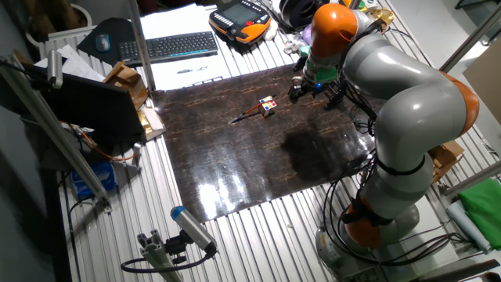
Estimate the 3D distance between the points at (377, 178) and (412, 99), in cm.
24.5
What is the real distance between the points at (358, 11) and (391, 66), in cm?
28.4
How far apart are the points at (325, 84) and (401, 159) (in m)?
0.572
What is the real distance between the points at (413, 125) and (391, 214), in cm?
28.9
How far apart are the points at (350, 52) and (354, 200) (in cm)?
39.2
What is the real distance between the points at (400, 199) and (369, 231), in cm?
13.0
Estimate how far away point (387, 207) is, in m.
0.882
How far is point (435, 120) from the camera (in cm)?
69.1
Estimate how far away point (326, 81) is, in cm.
126.2
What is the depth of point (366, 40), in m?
0.865
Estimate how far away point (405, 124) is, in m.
0.697
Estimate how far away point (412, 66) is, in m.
0.798
